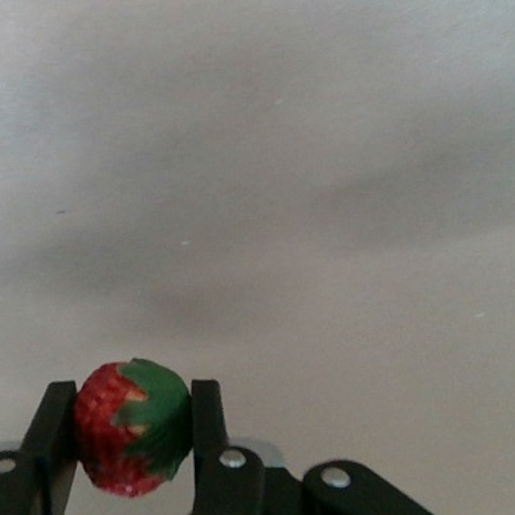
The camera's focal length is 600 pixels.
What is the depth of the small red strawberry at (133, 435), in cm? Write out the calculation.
True span ≈ 3.2 cm
Opposite edges: (127, 363), (138, 495)
Apparent span = √((138 − 127)² + (495 − 363)²) = 132 px
Depth = focal length × true span / apparent span = 600 × 3.2 / 132 = 14.5 cm
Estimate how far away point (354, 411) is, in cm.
27.1
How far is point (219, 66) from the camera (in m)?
0.232
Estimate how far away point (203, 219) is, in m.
0.256
